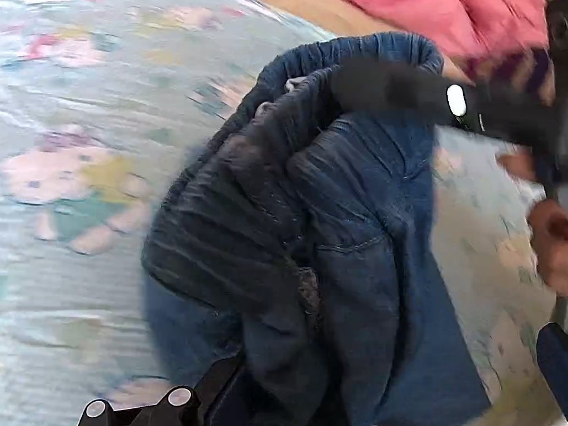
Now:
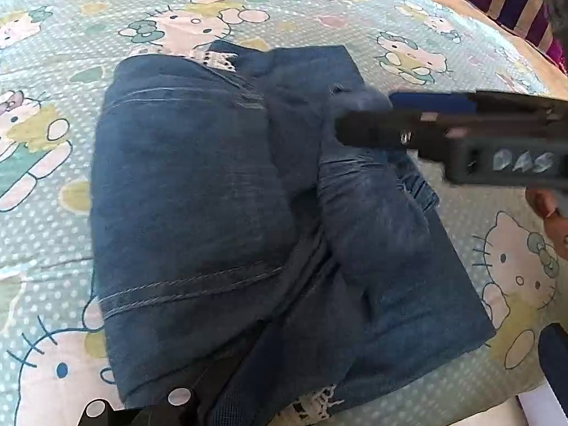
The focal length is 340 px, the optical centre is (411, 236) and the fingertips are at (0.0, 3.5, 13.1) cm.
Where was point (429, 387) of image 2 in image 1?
out of view
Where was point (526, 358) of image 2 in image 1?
out of view
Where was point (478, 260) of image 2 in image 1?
[480, 349]
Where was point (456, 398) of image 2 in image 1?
out of view
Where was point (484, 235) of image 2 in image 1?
[487, 329]
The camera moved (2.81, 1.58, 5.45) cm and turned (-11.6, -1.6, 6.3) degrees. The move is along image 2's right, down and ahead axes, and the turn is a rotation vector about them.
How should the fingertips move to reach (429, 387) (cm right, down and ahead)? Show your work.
Match in image 1: out of view, so can't triangulate
Depth ≈ 16.9 cm
Right of the camera ≈ 1.0 cm
Down from the camera ≈ 8.1 cm
Offset = (right, down, depth) − fingertips = (1.0, 8.1, 16.9) − (0.0, 3.5, 13.1) = (1.0, 4.6, 3.8) cm
Would the fingertips close on that exact spot? no
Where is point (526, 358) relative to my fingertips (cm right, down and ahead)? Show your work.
Match in image 1: out of view, so can't triangulate
Depth ≈ 22.5 cm
Right of the camera ≈ 8.3 cm
Down from the camera ≈ 8.9 cm
Offset = (right, down, depth) − fingertips = (8.3, 8.9, 22.5) − (0.0, 3.5, 13.1) = (8.3, 5.4, 9.4) cm
Would the fingertips close on that exact spot? no
